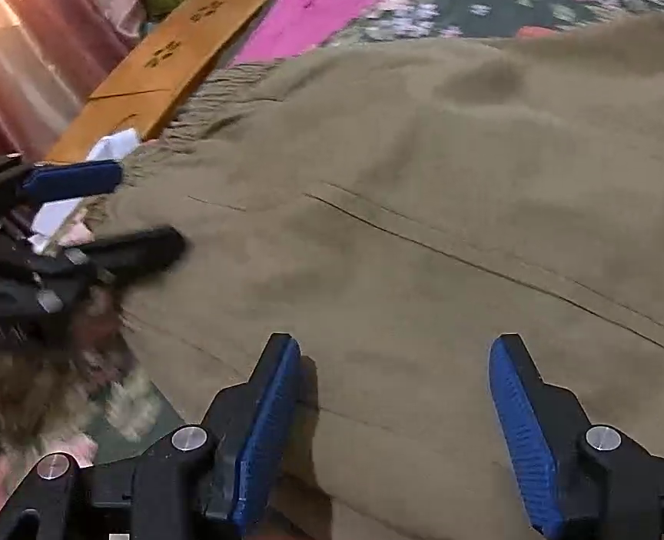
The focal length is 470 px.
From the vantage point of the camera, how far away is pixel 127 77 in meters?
0.792

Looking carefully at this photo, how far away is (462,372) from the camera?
11.8 centimetres

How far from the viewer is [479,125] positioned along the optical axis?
0.173m

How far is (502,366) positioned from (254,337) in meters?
0.073

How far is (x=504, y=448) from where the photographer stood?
3.93 inches

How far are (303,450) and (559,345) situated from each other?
0.072 meters

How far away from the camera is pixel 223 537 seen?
0.222ft

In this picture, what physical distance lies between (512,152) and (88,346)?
18.1 centimetres

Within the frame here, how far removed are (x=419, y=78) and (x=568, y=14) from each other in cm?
15.3

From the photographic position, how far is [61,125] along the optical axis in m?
1.479

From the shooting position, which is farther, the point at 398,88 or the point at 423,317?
the point at 398,88

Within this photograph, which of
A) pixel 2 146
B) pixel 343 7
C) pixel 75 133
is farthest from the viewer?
pixel 2 146

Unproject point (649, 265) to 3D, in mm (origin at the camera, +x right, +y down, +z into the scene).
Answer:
(96, 0, 121)

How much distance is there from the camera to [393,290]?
0.142 m

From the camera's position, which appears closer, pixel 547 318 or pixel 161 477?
pixel 161 477

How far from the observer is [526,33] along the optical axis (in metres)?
0.263

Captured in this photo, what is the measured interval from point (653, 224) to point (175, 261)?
0.173 m

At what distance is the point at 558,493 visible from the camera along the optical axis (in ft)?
0.210

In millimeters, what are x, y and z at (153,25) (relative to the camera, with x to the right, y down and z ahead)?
(-759, -966, 1659)

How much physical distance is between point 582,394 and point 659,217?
69mm

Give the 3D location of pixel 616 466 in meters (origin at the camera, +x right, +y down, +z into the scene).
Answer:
(0.045, 0.034, 0.063)

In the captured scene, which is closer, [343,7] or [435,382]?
[435,382]

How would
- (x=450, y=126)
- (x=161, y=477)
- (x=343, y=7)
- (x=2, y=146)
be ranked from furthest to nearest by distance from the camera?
(x=2, y=146) > (x=343, y=7) > (x=450, y=126) > (x=161, y=477)
